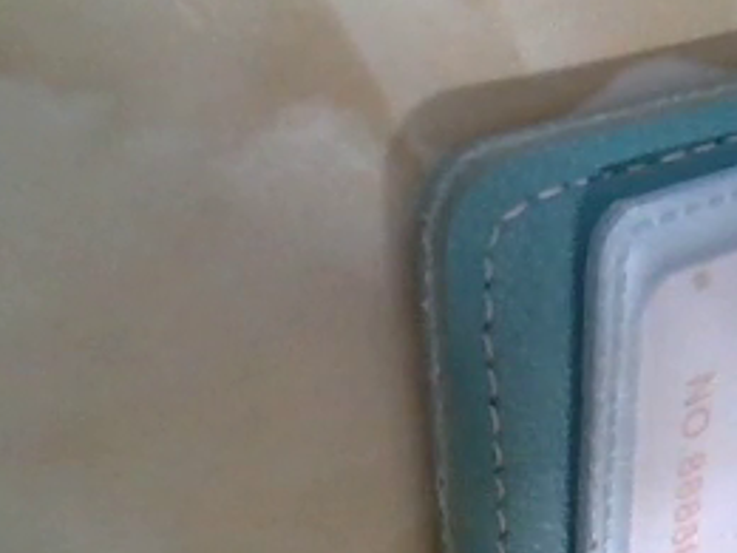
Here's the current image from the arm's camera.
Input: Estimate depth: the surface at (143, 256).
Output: approximately 64 mm
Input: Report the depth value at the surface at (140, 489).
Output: approximately 70 mm
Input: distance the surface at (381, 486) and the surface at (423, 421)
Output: approximately 6 mm
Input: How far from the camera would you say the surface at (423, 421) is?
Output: approximately 78 mm
